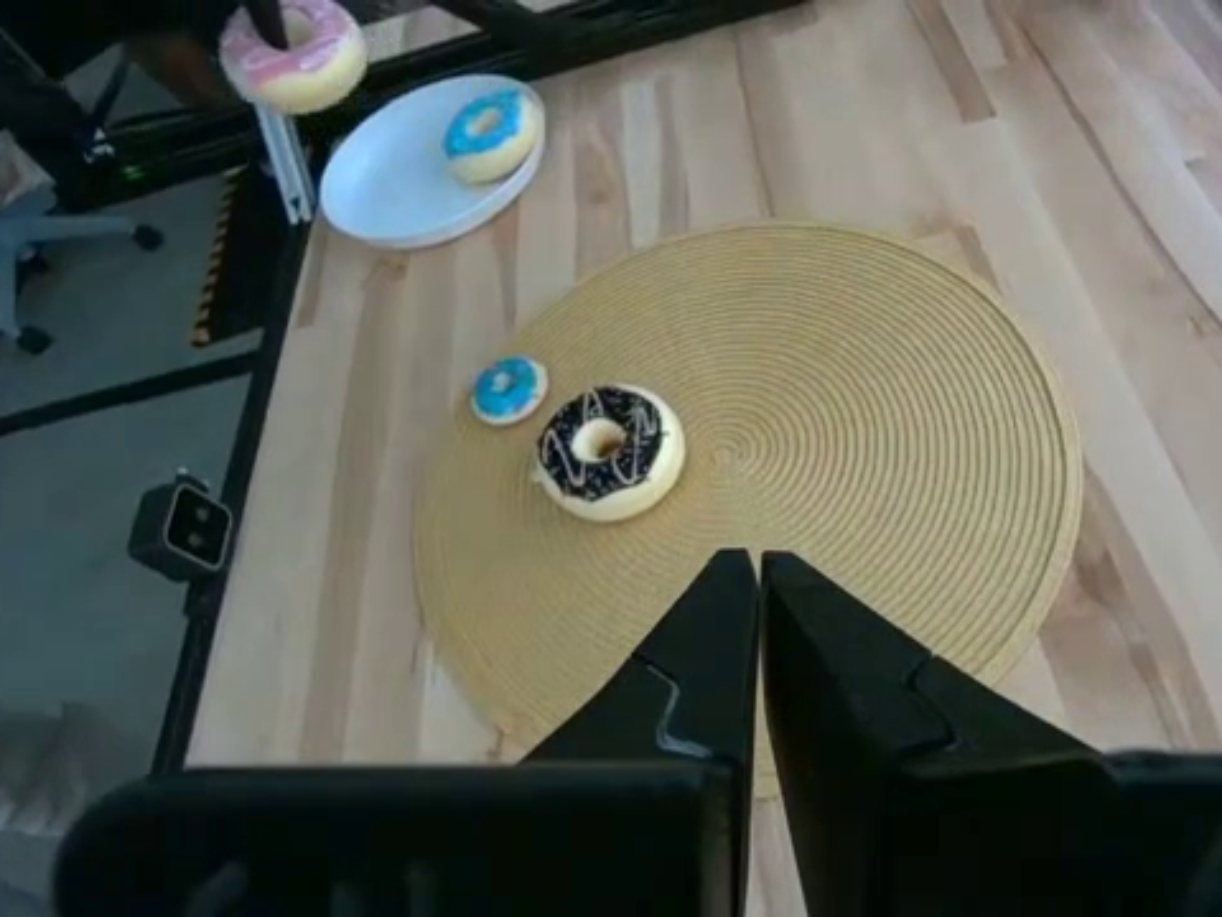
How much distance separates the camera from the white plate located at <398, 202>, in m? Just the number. 0.658
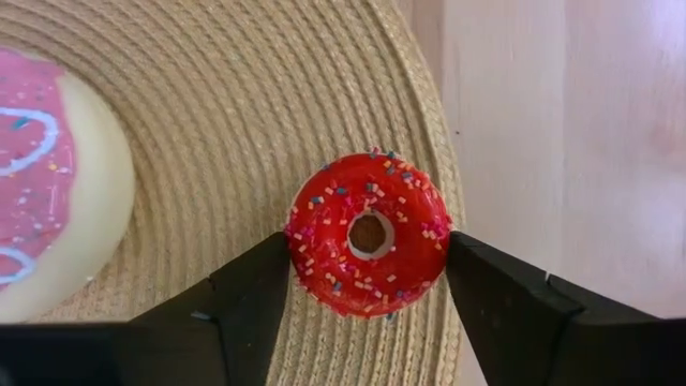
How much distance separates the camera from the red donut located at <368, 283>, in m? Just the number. 0.097
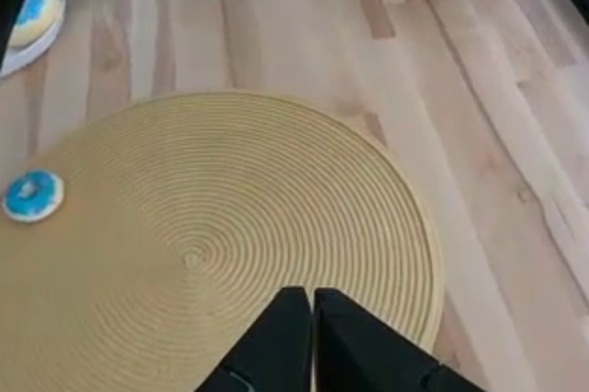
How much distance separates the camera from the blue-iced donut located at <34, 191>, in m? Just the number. 0.495
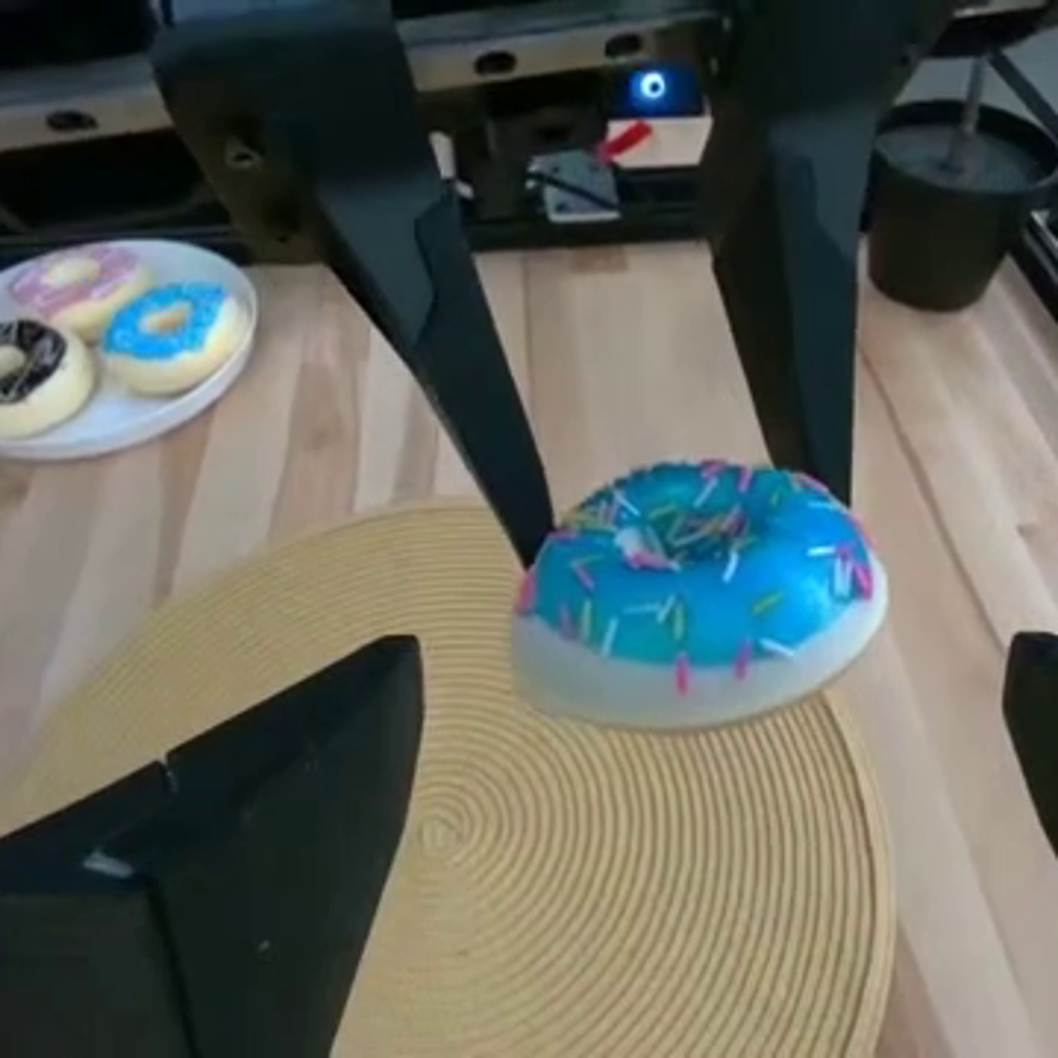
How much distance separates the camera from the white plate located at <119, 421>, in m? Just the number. 0.536
